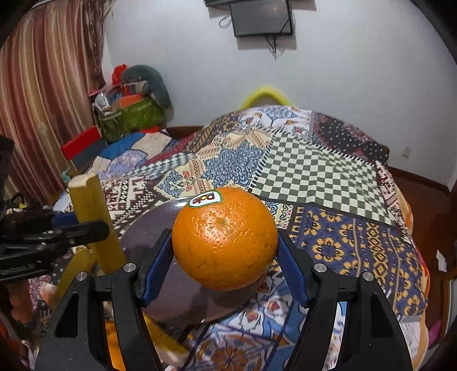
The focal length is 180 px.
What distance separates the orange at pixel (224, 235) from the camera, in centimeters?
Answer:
8.5 centimeters
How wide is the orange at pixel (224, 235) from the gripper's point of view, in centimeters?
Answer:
6.0 centimeters
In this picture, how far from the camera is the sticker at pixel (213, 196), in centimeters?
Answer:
10.0 centimeters
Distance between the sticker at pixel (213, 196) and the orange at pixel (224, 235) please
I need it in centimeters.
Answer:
2.5 centimeters
